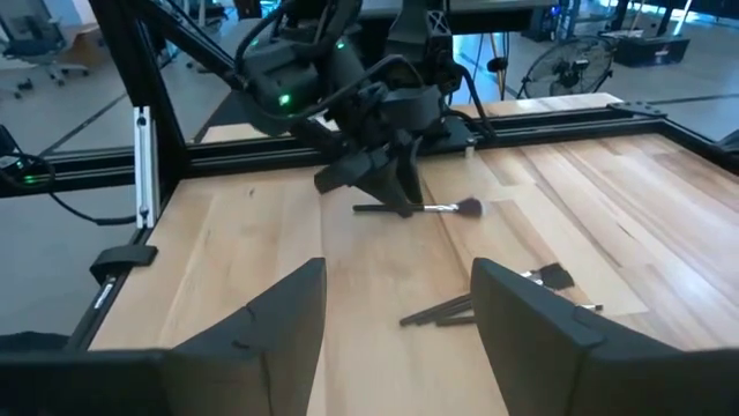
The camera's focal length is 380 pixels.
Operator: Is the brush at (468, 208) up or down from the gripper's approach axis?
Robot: Down.
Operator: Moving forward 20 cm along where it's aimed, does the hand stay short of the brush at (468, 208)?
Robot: Yes.
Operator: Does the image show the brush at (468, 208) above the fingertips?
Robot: Yes.
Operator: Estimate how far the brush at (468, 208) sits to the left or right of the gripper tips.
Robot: Right 4 in.
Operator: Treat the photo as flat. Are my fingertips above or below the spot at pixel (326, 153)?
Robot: Below.
